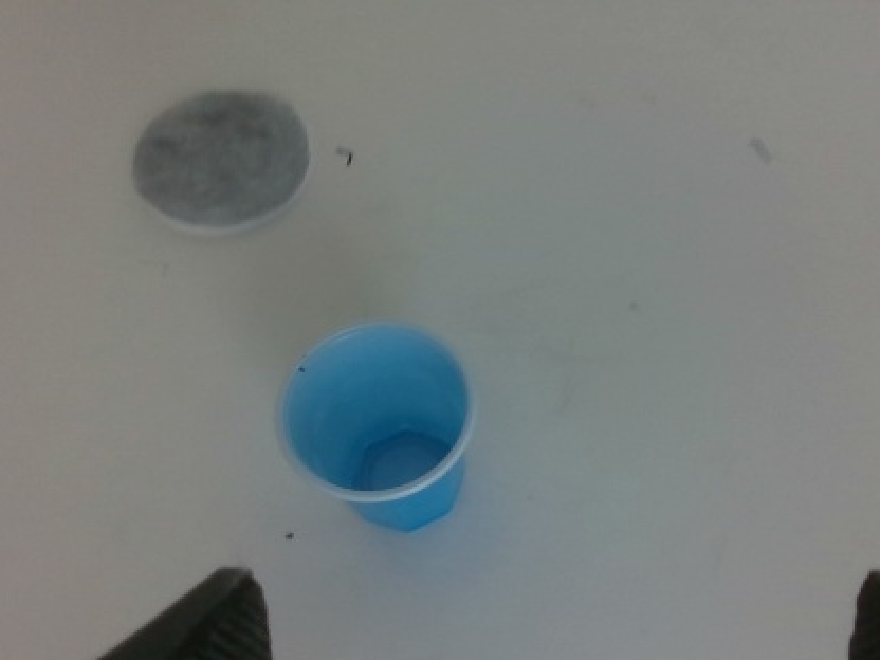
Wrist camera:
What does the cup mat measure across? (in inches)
approximately 3.3 in
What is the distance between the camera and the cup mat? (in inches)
approximately 18.3 in
